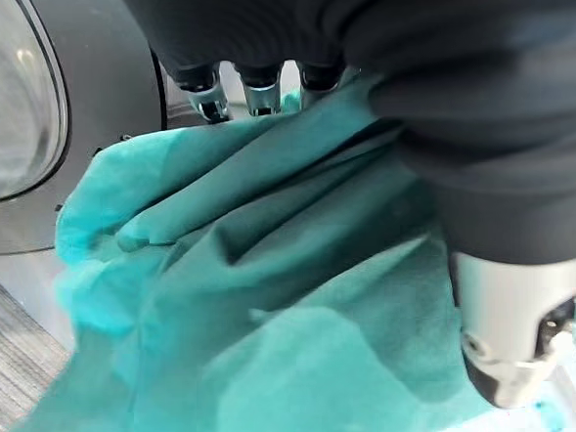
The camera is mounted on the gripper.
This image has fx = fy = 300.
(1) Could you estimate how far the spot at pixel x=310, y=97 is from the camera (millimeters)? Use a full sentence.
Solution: Seen from the camera, the spot at pixel x=310, y=97 lies at a depth of 107 millimeters.
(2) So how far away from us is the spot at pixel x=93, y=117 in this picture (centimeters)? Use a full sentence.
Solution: The estimated depth of the spot at pixel x=93, y=117 from the camera is 22.5 centimeters.
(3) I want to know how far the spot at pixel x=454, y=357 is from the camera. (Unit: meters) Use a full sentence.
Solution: The depth of the spot at pixel x=454, y=357 is 0.098 meters.
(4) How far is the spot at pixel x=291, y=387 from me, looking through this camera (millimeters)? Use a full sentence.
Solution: From where the picture was taken, the spot at pixel x=291, y=387 is about 115 millimeters away.
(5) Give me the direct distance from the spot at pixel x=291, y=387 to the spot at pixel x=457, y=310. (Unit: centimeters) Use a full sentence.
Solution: The Euclidean distance from the spot at pixel x=291, y=387 to the spot at pixel x=457, y=310 measures 6.7 centimeters.
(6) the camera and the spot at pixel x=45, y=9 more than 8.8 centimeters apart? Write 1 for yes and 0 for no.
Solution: 1
